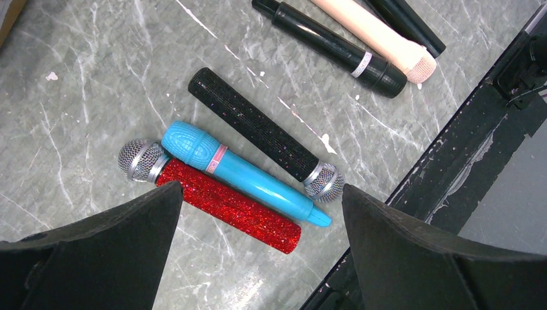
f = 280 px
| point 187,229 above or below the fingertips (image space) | below |
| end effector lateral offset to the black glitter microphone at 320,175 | right by 0.06 m |
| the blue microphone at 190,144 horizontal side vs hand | left |
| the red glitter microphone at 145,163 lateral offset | left by 0.14 m |
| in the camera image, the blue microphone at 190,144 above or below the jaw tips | above |
